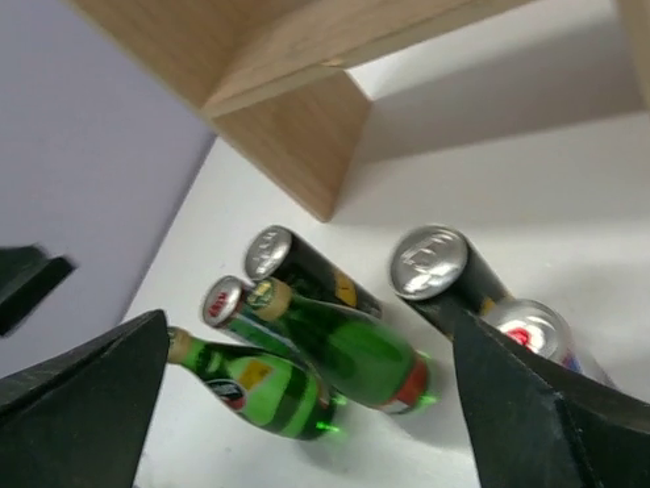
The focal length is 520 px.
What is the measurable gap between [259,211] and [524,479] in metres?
0.697

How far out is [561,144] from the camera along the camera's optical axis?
1.608 feet

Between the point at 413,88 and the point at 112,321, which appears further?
the point at 112,321

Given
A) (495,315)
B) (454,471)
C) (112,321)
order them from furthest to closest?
(112,321), (454,471), (495,315)

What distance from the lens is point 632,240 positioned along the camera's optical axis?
401 mm

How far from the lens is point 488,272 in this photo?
13.54 inches

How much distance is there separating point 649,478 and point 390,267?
289 mm

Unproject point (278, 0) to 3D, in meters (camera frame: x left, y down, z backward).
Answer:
(0.049, -0.252, -0.541)

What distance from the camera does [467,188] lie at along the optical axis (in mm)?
536

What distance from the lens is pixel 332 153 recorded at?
0.666m

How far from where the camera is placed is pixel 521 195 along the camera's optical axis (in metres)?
0.488

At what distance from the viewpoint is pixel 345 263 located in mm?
595

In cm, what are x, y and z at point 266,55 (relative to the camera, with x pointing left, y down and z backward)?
(5.4, -17.4, -48.4)

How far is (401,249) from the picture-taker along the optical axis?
1.133 ft

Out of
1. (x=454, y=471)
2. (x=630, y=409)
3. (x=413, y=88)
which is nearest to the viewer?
(x=630, y=409)

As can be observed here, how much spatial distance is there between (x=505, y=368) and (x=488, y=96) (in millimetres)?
540

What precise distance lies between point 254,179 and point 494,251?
458 mm

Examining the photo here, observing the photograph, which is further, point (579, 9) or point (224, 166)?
point (224, 166)

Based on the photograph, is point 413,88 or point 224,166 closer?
point 413,88

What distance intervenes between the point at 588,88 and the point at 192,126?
2.335 ft

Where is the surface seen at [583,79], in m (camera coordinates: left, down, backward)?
(-0.256, -0.163, -0.512)

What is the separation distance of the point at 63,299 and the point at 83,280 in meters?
0.042

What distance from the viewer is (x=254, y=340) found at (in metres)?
0.481
